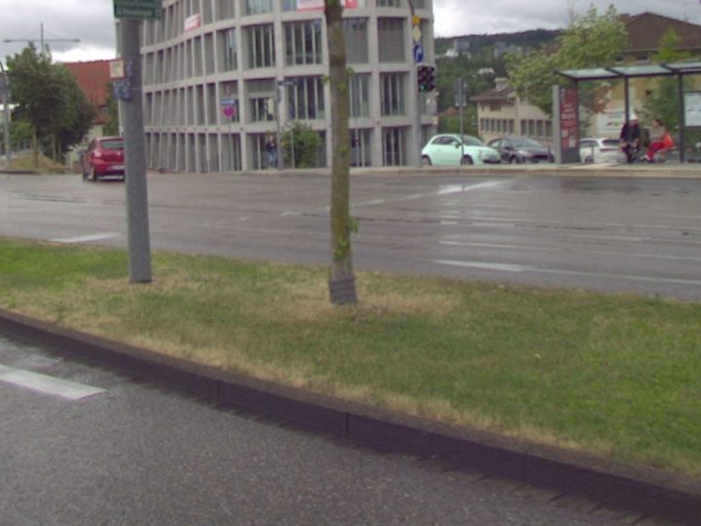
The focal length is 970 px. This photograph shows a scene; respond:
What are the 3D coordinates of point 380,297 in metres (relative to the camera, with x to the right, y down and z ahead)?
(0.24, 0.29, 8.86)

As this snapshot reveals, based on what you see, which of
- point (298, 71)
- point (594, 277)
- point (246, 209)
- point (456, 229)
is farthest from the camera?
point (298, 71)

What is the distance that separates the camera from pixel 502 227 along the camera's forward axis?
1671cm

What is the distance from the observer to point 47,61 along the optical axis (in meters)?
54.7

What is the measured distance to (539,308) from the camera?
8.20 m

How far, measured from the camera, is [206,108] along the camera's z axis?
70513 mm

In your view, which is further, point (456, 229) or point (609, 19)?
point (609, 19)

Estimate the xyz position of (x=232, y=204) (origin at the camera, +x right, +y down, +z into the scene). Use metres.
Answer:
(-2.79, -1.32, 22.56)

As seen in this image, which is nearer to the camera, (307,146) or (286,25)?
(307,146)

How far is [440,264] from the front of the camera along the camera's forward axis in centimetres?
1189

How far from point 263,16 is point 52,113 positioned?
20.7 m

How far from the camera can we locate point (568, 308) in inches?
327

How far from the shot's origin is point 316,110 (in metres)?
64.4

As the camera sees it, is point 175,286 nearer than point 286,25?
Yes

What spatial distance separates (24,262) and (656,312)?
7210 millimetres

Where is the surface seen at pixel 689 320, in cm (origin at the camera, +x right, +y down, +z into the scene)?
(250, 39, 776)

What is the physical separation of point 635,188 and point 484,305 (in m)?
16.7

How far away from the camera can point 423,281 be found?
9.68 meters

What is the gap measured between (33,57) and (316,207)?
32156mm

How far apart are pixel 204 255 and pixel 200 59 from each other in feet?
204

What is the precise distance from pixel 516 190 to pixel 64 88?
30521 mm

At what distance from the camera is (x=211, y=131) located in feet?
229

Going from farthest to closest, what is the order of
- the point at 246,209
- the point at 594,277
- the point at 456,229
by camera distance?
the point at 246,209
the point at 456,229
the point at 594,277
